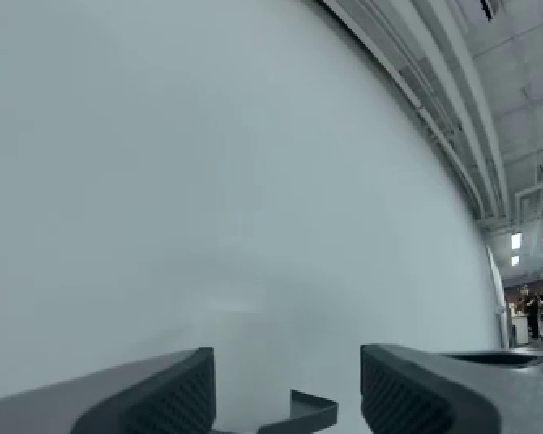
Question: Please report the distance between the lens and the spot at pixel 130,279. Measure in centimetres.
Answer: 24.4 cm.

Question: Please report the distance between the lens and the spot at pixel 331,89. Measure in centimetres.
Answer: 74.1 cm.

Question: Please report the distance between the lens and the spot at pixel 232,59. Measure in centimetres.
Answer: 48.0 cm.

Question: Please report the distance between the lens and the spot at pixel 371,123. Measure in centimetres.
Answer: 87.3 cm.

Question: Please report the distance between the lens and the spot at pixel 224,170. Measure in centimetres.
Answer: 37.3 cm.

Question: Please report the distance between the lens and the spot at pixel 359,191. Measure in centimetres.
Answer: 62.5 cm.

